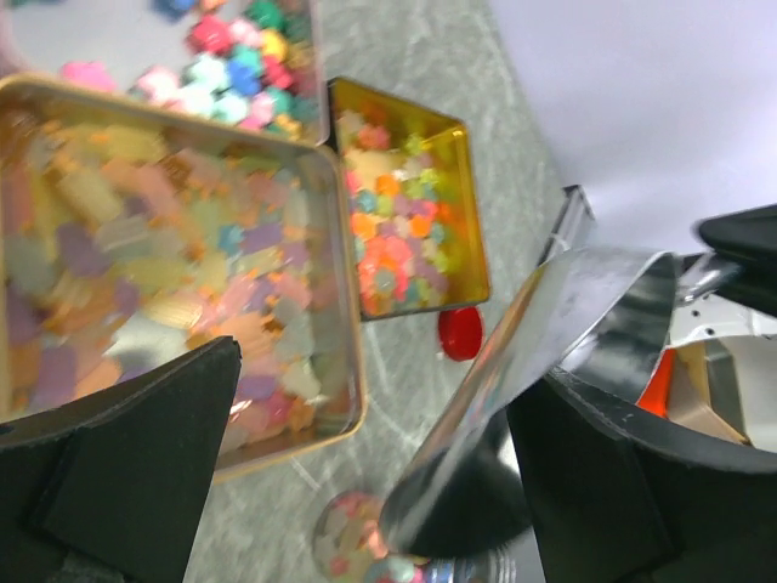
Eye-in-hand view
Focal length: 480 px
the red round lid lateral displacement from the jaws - right by 0.075 metres
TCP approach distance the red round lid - 0.193 metres
